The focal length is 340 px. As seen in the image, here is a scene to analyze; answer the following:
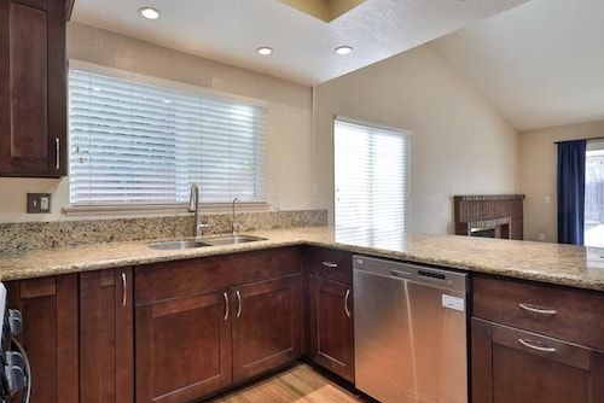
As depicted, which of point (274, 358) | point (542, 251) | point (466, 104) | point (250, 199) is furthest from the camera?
point (466, 104)

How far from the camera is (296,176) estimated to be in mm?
3221

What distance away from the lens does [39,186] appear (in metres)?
1.83

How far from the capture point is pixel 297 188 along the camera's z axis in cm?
323

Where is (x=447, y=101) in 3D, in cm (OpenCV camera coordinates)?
(220, -153, 543)

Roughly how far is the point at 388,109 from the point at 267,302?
3.09 metres

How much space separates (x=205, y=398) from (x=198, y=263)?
834 millimetres

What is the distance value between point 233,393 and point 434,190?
4.01 m

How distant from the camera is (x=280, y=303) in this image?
2.26m

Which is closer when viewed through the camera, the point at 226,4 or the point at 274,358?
the point at 226,4

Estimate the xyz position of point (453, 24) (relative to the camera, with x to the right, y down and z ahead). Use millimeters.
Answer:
(934, -1105, 2215)

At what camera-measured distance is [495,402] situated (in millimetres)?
1546

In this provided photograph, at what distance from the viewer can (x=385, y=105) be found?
14.2 ft

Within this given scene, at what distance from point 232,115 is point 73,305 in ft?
5.98

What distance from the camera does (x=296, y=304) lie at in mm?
2357

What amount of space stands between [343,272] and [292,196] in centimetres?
120

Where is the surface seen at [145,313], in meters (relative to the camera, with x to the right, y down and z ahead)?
(-0.80, 0.57, 1.66)

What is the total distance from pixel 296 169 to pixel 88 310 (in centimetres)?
212

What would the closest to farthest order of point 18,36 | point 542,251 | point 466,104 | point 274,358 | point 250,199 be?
point 18,36 → point 542,251 → point 274,358 → point 250,199 → point 466,104

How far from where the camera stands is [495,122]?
22.2ft

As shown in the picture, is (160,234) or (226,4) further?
(160,234)

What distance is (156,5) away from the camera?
5.99ft

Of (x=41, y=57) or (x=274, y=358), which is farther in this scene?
(x=274, y=358)
